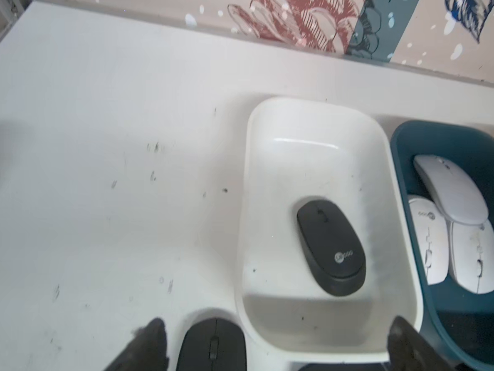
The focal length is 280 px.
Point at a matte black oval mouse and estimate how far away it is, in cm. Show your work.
Position in the image: (328, 237)
Endpoints: (306, 256), (357, 237)
Span in pixels = sqrt((357 - 306)^2 + (256 - 237)^2) = 54 px
True span ≈ 5.8 cm
Distance = focal length * true span / span in pixels = 280 * 5.8 / 54 = 30.1 cm
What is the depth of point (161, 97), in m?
0.379
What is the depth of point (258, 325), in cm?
26.5
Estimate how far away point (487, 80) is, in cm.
56.3
